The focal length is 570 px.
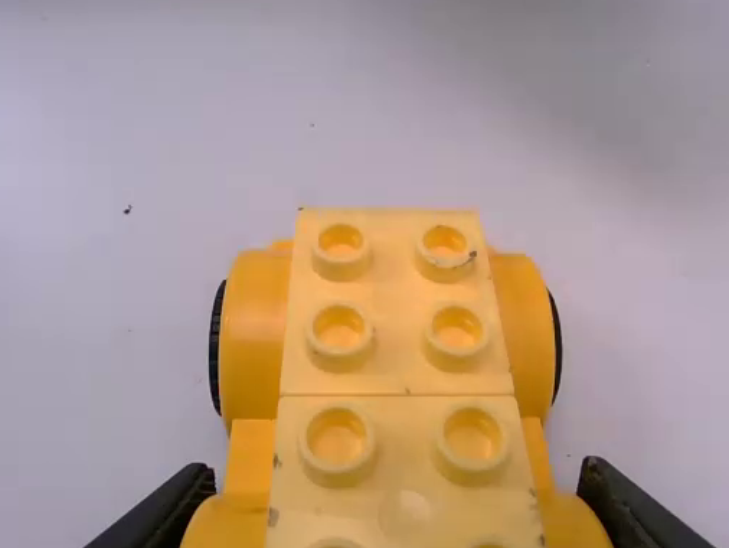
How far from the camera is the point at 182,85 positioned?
19.3 centimetres

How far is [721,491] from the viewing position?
0.345ft

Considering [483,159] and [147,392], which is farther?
[483,159]

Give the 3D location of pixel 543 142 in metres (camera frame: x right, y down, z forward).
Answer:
(0.057, -0.042, 0.177)

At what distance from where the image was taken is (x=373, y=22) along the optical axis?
0.226 m

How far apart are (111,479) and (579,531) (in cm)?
8.3

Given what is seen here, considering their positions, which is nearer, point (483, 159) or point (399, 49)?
point (483, 159)

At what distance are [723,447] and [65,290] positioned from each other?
0.149m

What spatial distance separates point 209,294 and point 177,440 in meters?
0.036

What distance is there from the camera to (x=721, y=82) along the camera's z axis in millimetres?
205

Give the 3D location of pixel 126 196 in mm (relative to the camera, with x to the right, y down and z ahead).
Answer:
(-65, -21, 156)

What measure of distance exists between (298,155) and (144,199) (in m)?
0.045

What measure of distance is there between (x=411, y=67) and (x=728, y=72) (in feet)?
0.401

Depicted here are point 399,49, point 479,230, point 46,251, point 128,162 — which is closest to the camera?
point 479,230

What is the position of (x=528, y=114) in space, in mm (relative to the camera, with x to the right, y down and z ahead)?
(55, -53, 187)

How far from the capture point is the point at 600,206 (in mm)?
158

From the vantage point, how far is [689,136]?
18.2 centimetres

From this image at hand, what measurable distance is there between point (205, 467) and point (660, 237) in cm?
12.9

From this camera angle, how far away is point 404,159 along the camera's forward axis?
170 mm

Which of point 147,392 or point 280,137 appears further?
point 280,137

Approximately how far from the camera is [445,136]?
0.583ft

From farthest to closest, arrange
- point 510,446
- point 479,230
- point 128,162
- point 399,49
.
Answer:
point 399,49 > point 128,162 > point 479,230 > point 510,446

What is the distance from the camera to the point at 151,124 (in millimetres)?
178
